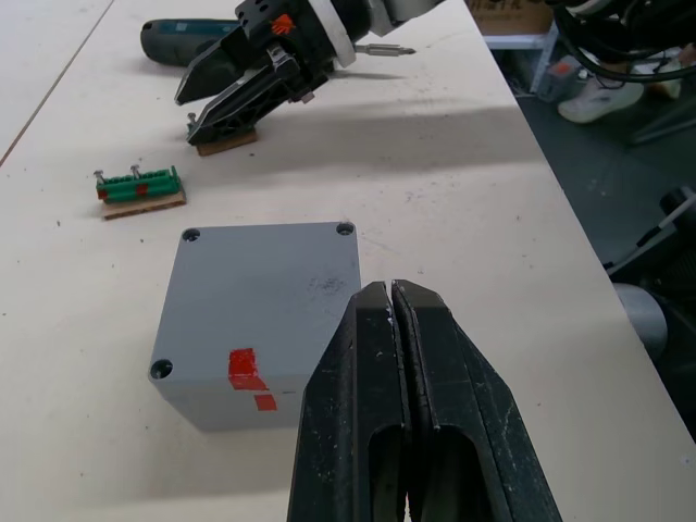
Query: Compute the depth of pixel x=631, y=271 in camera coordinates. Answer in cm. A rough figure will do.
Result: around 43 cm
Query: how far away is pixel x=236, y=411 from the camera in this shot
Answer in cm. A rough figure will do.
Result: around 17 cm
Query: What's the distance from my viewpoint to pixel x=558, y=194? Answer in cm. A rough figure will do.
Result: around 29 cm
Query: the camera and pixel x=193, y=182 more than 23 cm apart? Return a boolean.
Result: true
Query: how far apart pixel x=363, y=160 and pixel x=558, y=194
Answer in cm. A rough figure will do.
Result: around 13 cm
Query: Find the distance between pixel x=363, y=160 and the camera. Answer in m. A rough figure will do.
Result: around 0.30 m
